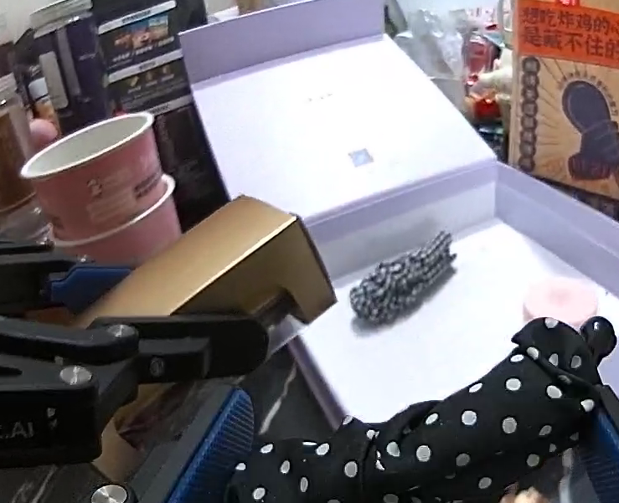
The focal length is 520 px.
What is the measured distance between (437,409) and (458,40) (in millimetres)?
560

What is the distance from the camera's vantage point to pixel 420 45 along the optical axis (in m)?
0.558

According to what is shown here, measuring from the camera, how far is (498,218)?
43.7cm

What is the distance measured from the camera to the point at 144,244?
287 millimetres

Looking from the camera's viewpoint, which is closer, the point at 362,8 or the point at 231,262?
the point at 231,262

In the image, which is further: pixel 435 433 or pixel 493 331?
pixel 493 331

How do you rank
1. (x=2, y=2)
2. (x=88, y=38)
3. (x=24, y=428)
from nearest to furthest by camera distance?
(x=24, y=428)
(x=88, y=38)
(x=2, y=2)

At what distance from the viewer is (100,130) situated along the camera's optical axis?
0.320 meters

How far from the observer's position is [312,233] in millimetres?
391

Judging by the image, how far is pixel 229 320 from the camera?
0.476 feet

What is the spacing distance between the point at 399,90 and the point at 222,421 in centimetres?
42.4

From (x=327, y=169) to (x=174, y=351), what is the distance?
30.5cm

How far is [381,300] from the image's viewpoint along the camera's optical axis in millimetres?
347

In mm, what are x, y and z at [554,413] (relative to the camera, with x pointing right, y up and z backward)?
(46, -32, -89)

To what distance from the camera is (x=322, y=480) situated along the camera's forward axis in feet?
0.303

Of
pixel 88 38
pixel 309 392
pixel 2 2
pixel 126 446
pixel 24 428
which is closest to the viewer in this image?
pixel 24 428

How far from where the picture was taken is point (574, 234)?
34.5 centimetres

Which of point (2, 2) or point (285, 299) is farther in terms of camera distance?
point (2, 2)

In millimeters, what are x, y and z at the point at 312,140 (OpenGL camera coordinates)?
(1, 95, -436)

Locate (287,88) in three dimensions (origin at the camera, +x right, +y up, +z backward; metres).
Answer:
(-0.025, 0.156, -0.480)

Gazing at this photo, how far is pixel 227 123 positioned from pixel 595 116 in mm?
312

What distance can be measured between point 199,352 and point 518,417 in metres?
0.082

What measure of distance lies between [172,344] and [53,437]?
4.7cm
